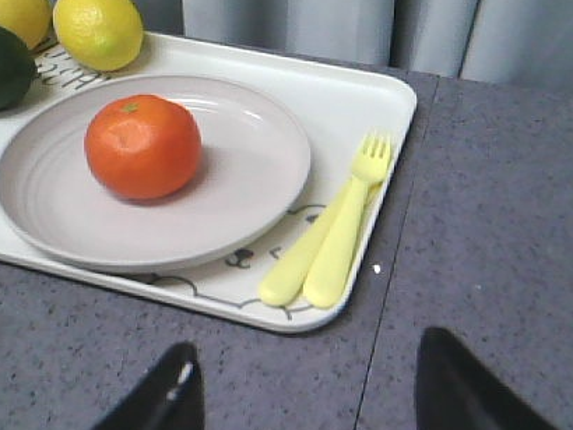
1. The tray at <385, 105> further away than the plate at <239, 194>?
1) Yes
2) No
1)
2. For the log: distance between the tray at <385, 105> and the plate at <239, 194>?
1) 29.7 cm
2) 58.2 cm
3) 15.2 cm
3)
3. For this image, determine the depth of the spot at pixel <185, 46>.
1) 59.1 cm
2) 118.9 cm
1)
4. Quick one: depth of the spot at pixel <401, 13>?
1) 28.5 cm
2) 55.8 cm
2)
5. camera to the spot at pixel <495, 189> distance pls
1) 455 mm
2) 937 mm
1)
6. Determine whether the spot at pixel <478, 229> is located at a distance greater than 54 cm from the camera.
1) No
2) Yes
1)
